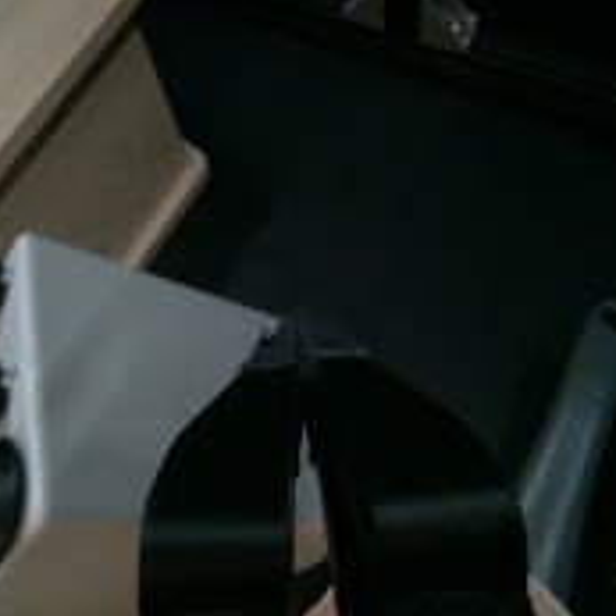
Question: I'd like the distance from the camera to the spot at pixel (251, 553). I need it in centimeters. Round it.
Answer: 7 cm.

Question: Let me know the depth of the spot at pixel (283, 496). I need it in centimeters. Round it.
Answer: 8 cm.

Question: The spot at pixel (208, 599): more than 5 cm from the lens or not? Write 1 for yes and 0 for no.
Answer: 1

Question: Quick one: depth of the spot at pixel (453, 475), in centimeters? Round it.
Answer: 8 cm.

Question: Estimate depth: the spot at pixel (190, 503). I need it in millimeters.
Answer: 75 mm.

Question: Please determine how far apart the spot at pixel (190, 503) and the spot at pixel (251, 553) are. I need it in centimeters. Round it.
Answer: 1 cm.

